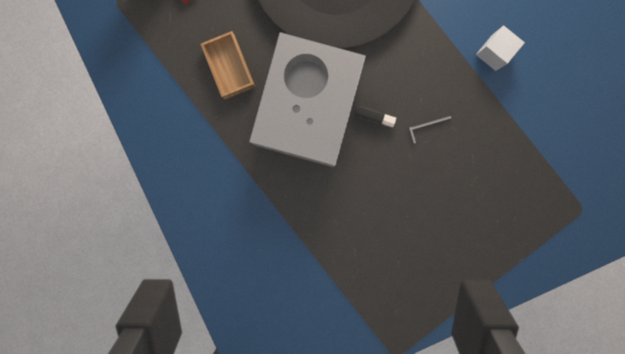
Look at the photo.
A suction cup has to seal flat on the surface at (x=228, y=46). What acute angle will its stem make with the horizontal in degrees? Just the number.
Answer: 90
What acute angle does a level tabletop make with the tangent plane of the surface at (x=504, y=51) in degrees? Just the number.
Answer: 0
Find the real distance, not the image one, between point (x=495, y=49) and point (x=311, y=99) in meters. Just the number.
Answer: 0.230
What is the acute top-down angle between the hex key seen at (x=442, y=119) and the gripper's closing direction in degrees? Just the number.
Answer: 16
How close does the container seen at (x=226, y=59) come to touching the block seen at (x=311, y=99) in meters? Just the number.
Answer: 0.022
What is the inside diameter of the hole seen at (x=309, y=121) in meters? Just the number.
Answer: 0.008
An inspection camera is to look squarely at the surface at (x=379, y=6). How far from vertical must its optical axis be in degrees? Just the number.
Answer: 19
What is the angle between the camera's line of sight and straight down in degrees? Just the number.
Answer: 1
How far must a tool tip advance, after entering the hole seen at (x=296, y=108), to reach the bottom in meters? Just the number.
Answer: 0.006
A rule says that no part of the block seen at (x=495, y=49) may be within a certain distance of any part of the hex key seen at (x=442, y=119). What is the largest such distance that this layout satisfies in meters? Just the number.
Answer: 0.081
